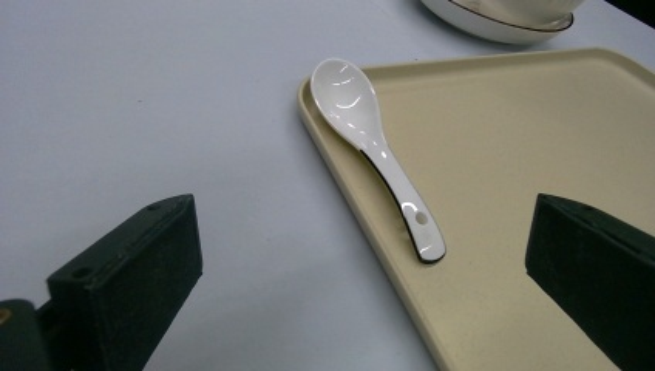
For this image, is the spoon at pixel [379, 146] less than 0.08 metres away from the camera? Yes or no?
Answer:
no
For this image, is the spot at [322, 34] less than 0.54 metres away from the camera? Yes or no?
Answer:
yes
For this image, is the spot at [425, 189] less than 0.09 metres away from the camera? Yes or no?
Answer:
no
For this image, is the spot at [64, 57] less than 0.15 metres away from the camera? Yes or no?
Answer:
no
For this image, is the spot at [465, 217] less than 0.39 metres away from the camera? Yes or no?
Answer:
yes
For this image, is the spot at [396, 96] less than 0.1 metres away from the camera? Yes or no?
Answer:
no
